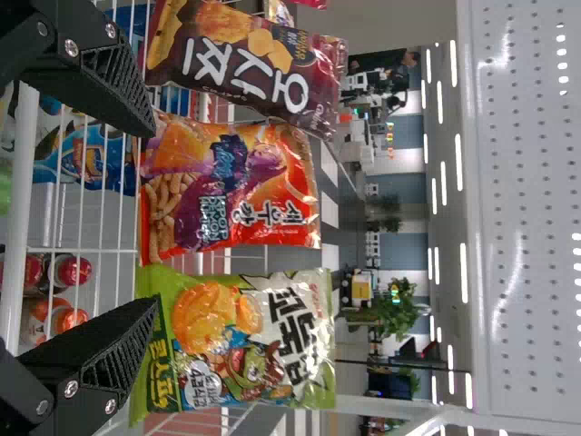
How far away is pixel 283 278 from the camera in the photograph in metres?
0.448

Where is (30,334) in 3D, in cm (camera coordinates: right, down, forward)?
(-34.8, 15.7, 46.7)

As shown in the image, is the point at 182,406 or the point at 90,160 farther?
the point at 90,160

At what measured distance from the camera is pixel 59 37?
0.097 m

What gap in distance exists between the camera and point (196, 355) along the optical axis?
35.9 cm

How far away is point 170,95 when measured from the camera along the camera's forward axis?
0.472 meters

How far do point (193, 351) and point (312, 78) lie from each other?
1.155ft

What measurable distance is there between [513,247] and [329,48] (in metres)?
0.338

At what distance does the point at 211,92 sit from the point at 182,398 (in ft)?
1.100

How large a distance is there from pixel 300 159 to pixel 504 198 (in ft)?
0.791

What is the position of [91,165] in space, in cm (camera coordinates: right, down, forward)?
(-25.9, -6.4, 45.4)

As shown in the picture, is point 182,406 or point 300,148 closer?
point 182,406

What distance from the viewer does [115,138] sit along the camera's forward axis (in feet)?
1.504

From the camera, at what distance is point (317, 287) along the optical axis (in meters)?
0.457

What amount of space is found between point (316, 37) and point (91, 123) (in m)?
0.316

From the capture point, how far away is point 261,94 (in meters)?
0.425

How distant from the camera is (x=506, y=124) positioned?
1.334 feet

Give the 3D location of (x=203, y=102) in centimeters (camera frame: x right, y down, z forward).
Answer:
(-13.1, -16.5, 51.6)

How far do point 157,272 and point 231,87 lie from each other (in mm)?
225

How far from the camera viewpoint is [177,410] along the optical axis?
34.4 cm
